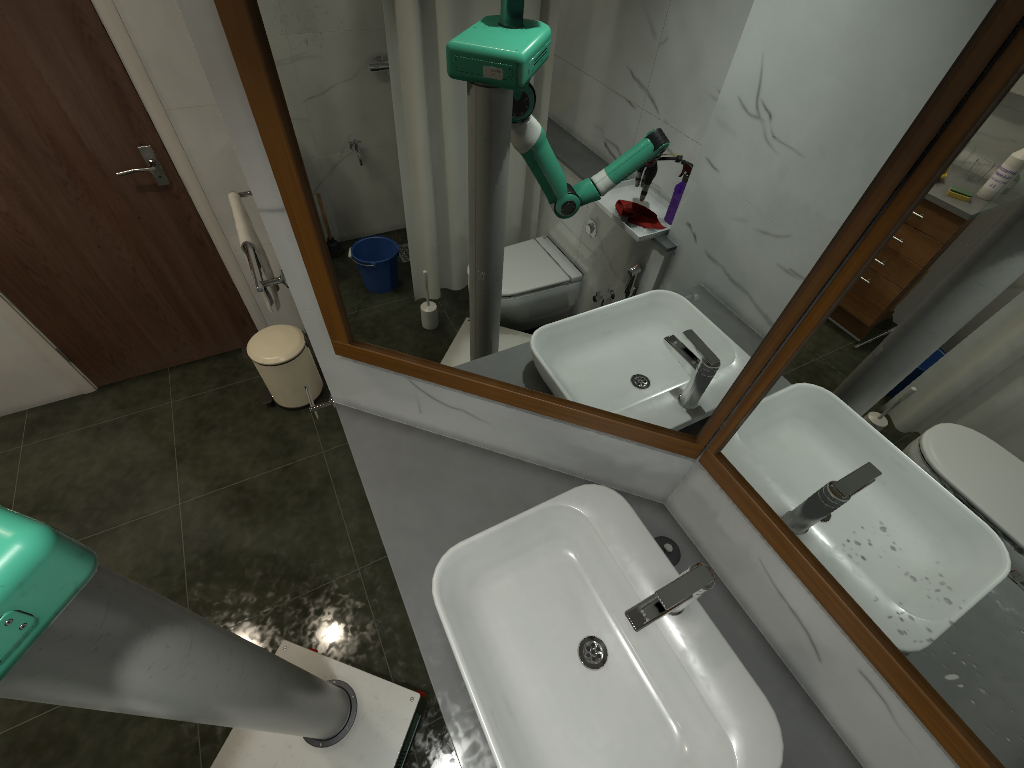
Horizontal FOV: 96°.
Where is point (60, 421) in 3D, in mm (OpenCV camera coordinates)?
(-2147, 178, 2177)

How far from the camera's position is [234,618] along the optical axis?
1701mm

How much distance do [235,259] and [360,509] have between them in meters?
1.31

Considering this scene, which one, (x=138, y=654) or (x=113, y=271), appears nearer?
(x=138, y=654)

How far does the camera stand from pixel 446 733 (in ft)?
5.01

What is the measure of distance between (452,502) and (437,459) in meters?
0.13

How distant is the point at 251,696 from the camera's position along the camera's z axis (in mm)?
742

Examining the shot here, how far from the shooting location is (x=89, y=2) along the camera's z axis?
1413mm

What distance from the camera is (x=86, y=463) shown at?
2051 mm

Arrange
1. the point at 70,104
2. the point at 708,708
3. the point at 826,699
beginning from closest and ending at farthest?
1. the point at 708,708
2. the point at 826,699
3. the point at 70,104

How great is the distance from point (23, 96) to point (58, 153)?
180mm

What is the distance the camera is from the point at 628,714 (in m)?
0.88

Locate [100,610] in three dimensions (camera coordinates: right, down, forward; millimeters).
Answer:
(-391, 215, 435)

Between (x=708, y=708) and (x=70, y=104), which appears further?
(x=70, y=104)

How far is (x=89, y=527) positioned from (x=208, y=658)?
184.6 centimetres

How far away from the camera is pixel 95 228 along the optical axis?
1.83 metres

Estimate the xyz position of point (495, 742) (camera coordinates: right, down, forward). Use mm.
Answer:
(-28, 602, 769)

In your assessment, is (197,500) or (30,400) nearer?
(197,500)

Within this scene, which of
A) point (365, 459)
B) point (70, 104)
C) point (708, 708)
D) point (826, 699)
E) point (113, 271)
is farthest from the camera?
point (113, 271)

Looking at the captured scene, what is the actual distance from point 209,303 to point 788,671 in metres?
2.65

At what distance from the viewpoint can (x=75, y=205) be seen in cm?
175.0

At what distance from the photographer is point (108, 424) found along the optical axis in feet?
7.16

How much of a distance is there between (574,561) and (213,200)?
2.05 m
